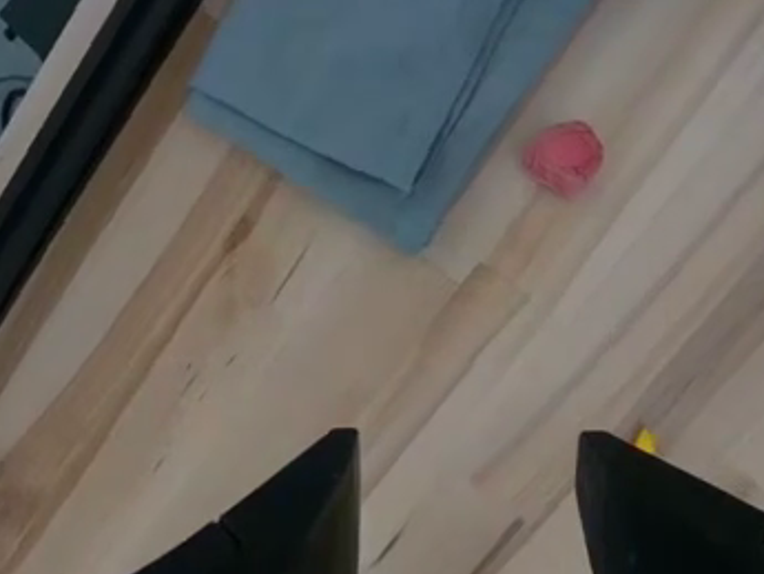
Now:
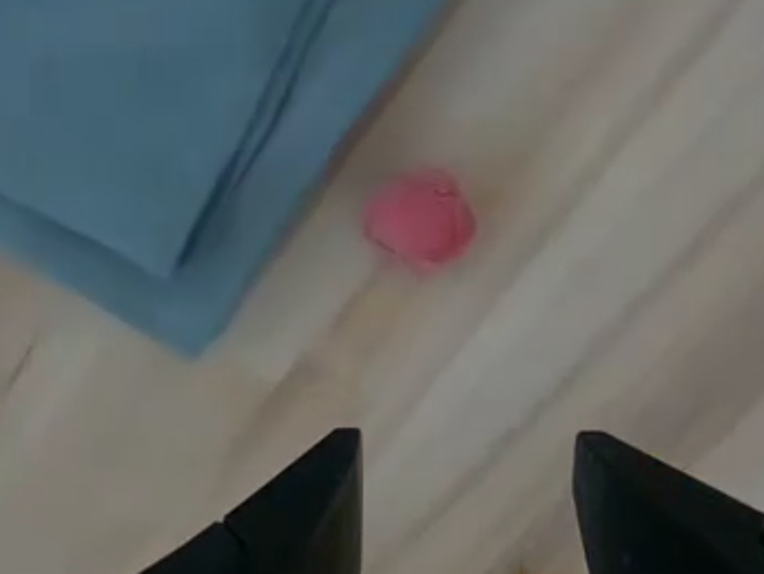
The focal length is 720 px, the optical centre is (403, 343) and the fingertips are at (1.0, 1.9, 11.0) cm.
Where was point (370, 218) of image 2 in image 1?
[532, 158]
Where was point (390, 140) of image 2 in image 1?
[543, 109]
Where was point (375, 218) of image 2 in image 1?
[536, 156]
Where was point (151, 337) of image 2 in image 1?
[388, 244]
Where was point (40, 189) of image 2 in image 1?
[330, 141]
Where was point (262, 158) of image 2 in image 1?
[463, 119]
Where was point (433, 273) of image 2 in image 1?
[571, 200]
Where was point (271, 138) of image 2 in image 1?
[468, 106]
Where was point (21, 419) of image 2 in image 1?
[288, 310]
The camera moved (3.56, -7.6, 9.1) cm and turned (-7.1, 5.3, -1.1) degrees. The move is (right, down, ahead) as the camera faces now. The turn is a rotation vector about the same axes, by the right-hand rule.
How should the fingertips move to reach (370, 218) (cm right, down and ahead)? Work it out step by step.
In image 1: (532, 158)
Lens distortion: small
Corrected for the turn = (532, 158) rotated by (7.1, -5.3, 1.1) degrees = (472, 64)
Disparity in y = 64 − 218 = -154 px
Pixels from centre = 64 − 343 = -279 px
Depth = (focal length × move down − pixels from centre × move ahead) / disparity = (720 × (-7.6) − (-279) × 9.1) / (-154) = (-5472 − (-2538.9)) / (-154) = -2933.1 / (-154) = 19.0 cm
Right of the camera = (x − centre x) × depth / focal length = (370 − 403) × 19.0 / 720 = -0.9 cm
Down from the camera = (y − centre y) × depth / focal length = (218 − 343) × 19.0 / 720 = -3.3 cm
From the fingertips = (right, down, depth) − fingertips = (-0.9, -3.3, 19.0) − (1.0, 1.9, 11.0) = (-1.9, -5.2, 8.0) cm
Would the fingertips close on that exact spot? no
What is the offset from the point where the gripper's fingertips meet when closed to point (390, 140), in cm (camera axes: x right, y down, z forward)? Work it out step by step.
In image 1: (543, 109)
Lens distortion: small
Corrected for the turn = (543, 109) rotated by (7.1, -5.3, 1.1) degrees = (485, 12)
Disparity in y = 12 − 140 = -128 px
Pixels from centre = 12 − 343 = -331 px
Depth = (focal length × move down − pixels from centre × move ahead) / disparity = (720 × (-7.6) − (-331) × 9.1) / (-128) = (-5472 − (-3012.1)) / (-128) = -2459.9 / (-128) = 19.2 cm
Right of the camera = (x − centre x) × depth / focal length = (390 − 403) × 19.2 / 720 = -0.3 cm
Down from the camera = (y − centre y) × depth / focal length = (140 − 343) × 19.2 / 720 = -5.4 cm
From the fingertips = (right, down, depth) − fingertips = (-0.3, -5.4, 19.2) − (1.0, 1.9, 11.0) = (-1.3, -7.3, 8.2) cm
Would the fingertips close on that exact spot? no
